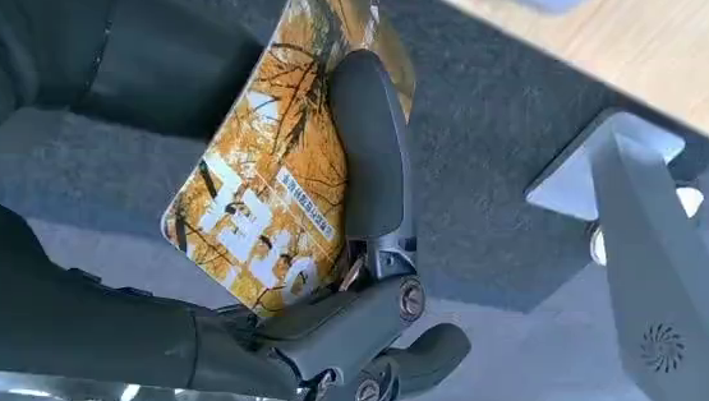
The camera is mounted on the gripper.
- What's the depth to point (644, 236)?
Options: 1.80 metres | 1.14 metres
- 1.14 metres
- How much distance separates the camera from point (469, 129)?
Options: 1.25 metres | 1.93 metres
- 1.25 metres
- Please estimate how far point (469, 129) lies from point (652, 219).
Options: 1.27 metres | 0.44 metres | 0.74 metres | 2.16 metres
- 0.44 metres
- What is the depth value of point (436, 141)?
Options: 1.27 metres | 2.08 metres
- 1.27 metres
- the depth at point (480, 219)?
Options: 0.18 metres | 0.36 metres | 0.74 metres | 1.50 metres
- 1.50 metres
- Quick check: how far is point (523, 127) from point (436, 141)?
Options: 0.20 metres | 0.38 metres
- 0.20 metres
